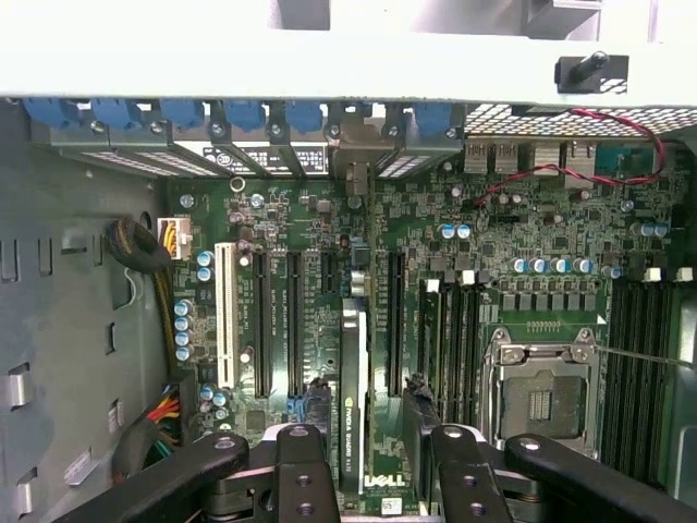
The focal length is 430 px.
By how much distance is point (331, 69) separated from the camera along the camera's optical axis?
0.11 metres

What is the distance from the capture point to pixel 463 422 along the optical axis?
27.3 centimetres

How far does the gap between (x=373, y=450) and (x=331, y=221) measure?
0.15m

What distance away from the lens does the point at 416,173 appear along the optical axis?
0.24 meters

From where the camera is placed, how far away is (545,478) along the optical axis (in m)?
0.09

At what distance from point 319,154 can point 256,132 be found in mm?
32

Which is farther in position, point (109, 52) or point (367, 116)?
point (367, 116)

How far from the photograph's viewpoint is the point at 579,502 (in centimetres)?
8.5

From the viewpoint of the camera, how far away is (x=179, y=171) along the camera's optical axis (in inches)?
8.72

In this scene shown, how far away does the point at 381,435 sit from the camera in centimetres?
27.5

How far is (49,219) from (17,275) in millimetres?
26

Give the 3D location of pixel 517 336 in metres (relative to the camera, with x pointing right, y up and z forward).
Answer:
(0.108, -0.044, 0.271)

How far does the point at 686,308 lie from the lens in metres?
0.27

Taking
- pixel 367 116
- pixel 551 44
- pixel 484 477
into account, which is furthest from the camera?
pixel 367 116

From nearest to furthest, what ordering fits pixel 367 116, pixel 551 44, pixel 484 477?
pixel 484 477
pixel 551 44
pixel 367 116

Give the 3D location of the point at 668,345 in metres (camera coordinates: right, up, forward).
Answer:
(0.209, -0.052, 0.276)

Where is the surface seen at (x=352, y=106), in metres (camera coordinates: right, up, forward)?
(0.002, 0.055, 0.147)

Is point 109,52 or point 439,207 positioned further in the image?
point 439,207

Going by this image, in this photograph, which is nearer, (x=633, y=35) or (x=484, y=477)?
(x=484, y=477)

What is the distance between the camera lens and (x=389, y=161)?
0.620 ft

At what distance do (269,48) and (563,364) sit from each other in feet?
0.83

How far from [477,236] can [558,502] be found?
191 millimetres

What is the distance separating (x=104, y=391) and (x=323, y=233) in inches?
5.56
